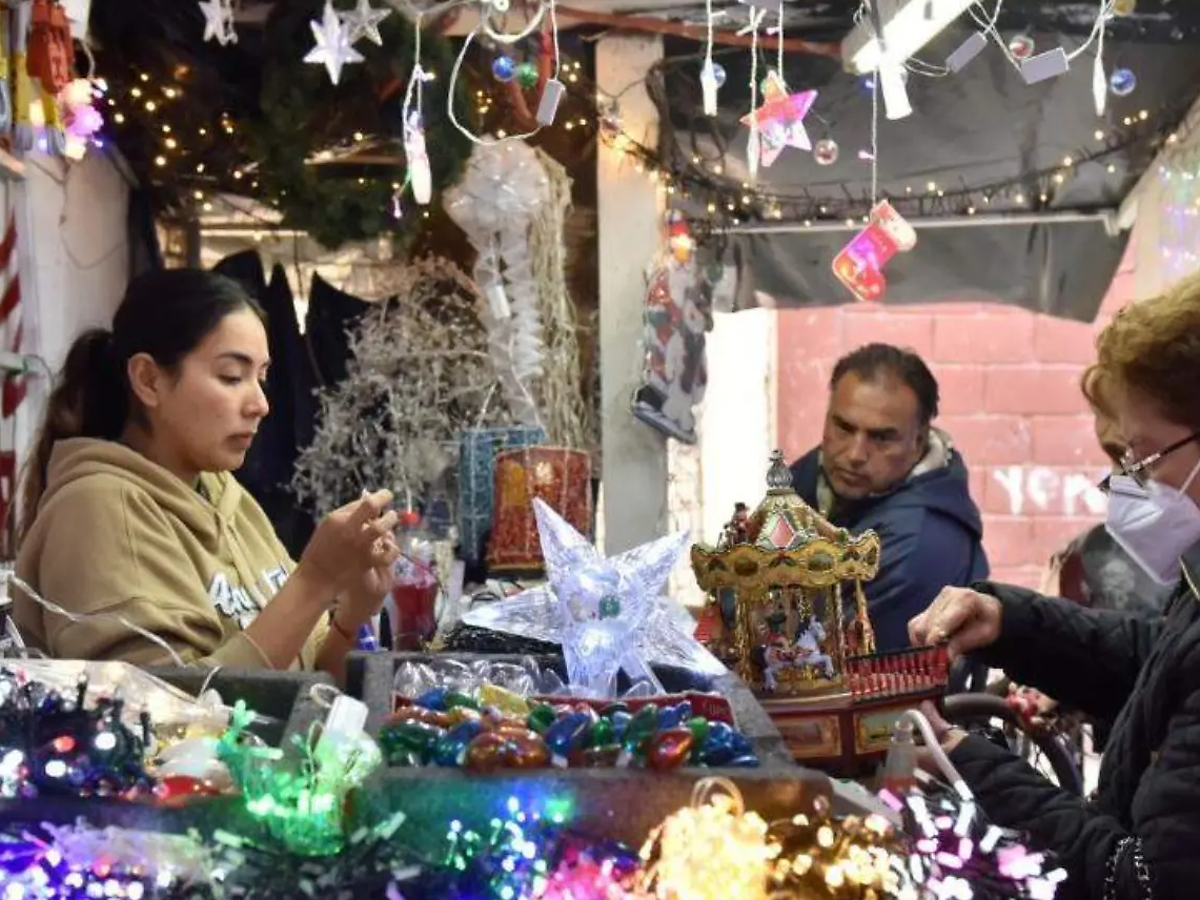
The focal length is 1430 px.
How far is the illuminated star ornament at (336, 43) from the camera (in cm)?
325.6
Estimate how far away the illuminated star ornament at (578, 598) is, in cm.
181.3
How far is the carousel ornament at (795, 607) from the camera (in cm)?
181.4
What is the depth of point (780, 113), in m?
3.004
